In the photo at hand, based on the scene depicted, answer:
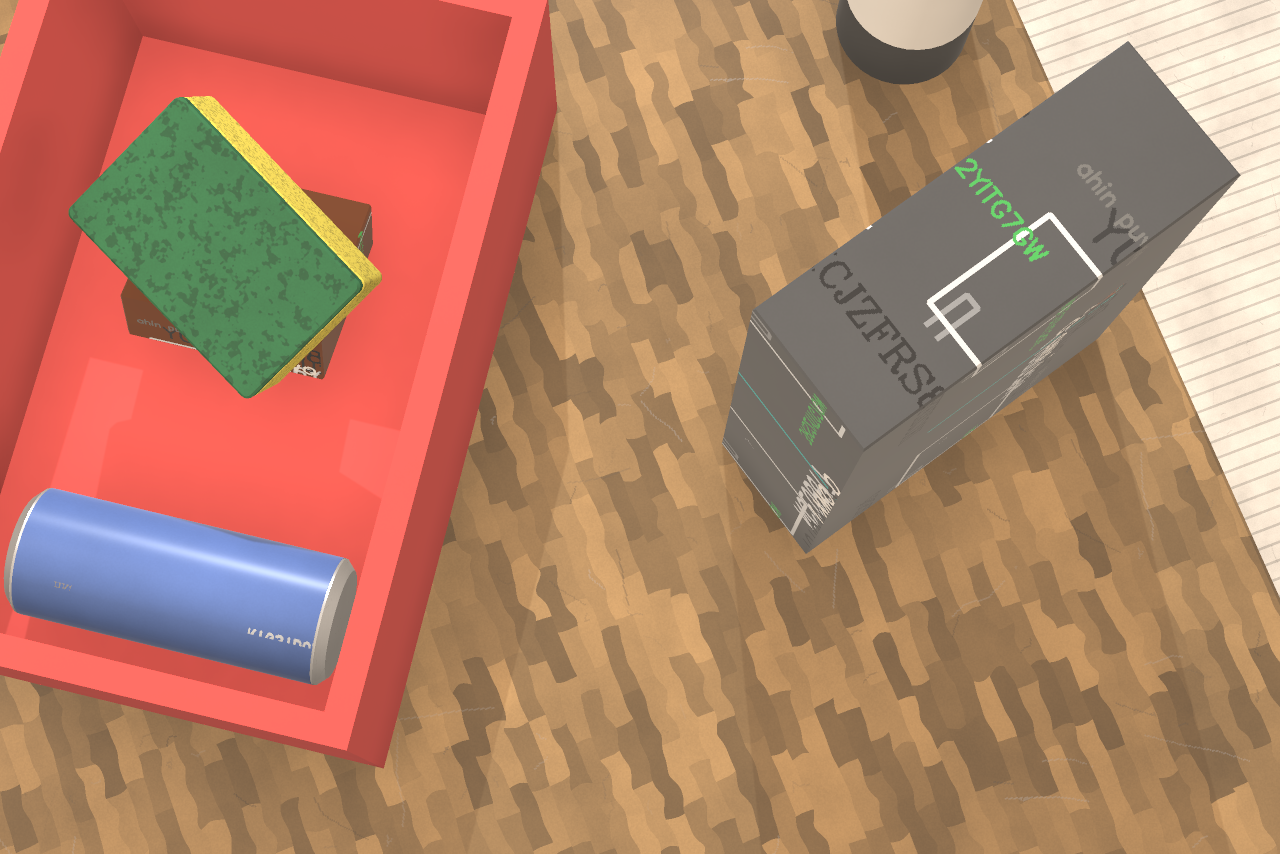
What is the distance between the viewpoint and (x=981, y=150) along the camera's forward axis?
69.9 cm

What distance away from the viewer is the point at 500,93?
2.636 feet

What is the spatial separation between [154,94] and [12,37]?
0.122m

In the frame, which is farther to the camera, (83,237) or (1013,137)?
(83,237)

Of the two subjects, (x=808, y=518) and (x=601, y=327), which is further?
(x=601, y=327)

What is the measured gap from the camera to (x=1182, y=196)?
0.696 metres

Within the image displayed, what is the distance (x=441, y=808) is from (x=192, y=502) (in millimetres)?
168

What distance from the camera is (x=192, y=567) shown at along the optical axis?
0.828 metres

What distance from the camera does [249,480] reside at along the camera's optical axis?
0.889 metres

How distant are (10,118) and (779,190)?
12.92 inches

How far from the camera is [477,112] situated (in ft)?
3.034

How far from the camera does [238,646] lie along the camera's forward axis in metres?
0.829

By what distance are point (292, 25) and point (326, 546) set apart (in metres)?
0.220

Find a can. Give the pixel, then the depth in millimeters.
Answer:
[180, 585], 826 millimeters

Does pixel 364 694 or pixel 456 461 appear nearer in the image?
pixel 364 694

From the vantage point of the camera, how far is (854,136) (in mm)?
928

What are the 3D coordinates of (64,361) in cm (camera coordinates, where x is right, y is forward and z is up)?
(-24.9, 89.9, 2.8)

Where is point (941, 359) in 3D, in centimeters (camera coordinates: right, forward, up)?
(9.9, 68.3, 2.2)
